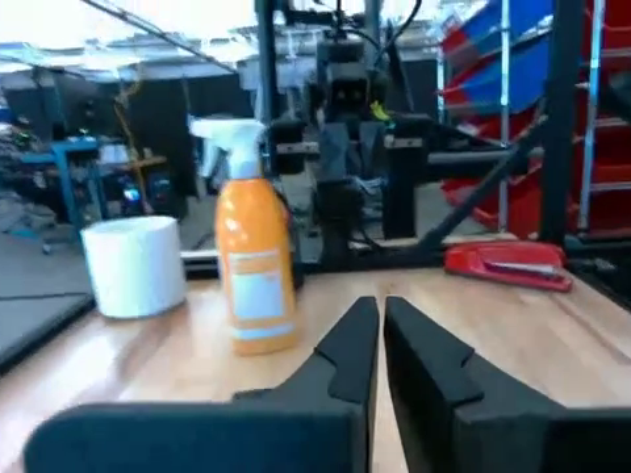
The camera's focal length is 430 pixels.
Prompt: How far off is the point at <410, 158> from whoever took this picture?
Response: 52.4cm or so.

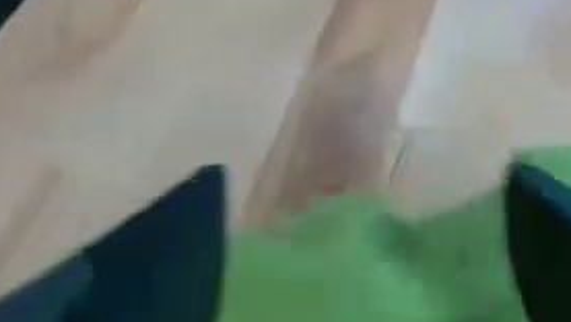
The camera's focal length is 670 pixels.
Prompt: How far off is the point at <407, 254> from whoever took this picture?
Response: 25.1cm or so.

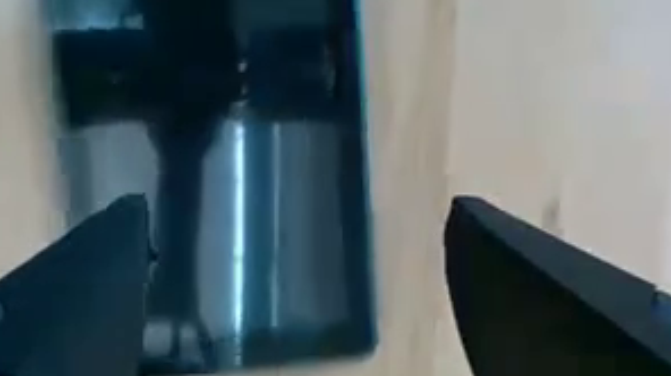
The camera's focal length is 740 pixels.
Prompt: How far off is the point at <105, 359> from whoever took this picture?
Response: 8.1cm or so.

